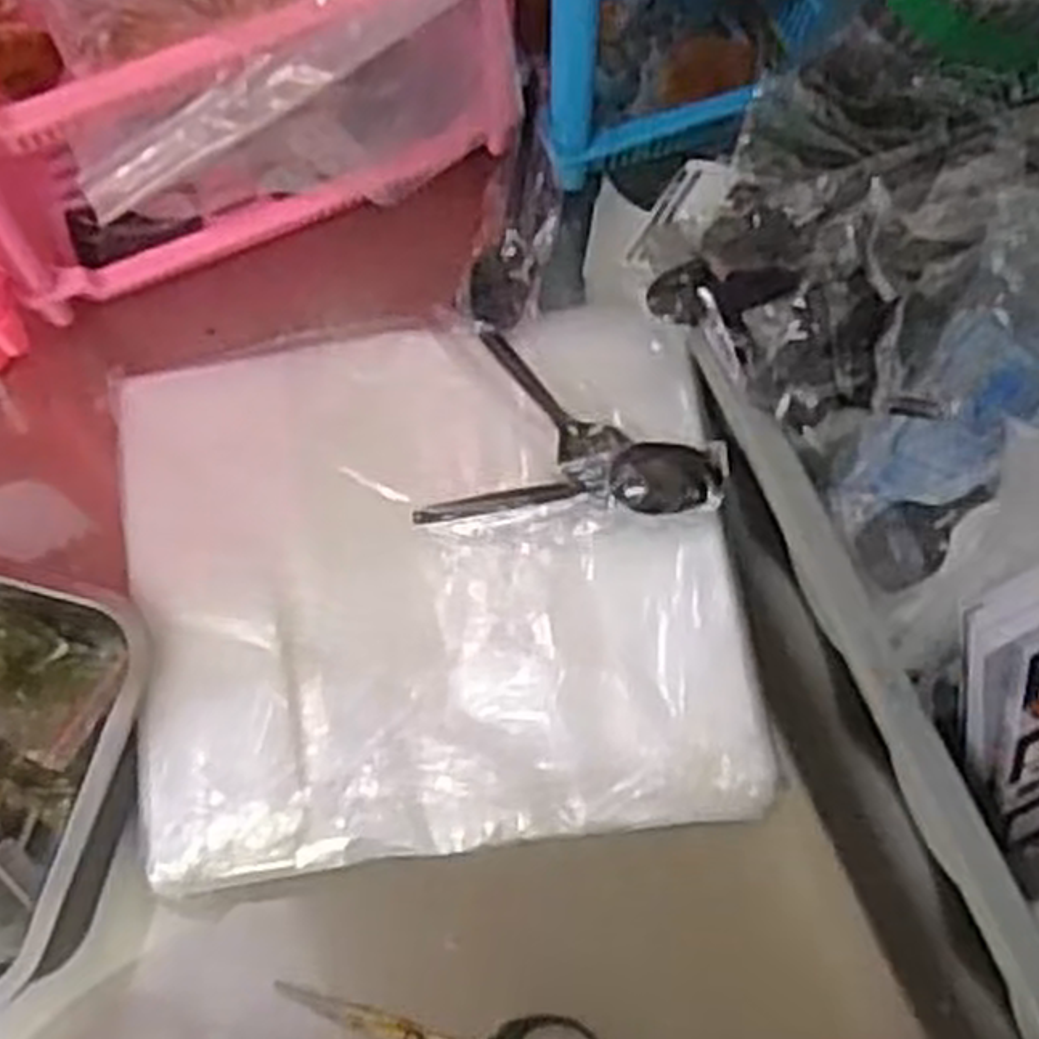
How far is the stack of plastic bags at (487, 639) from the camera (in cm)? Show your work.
Edges: (139, 732), (751, 647)
Actual span ≈ 31.9 cm
Apparent span = sqrt((751 - 139)^2 + (732 - 647)^2) = 618 px
Focal length ≈ 1280 px
Depth = focal length * actual span / apparent span = 1280 * 31.9 / 618 = 66.1 cm
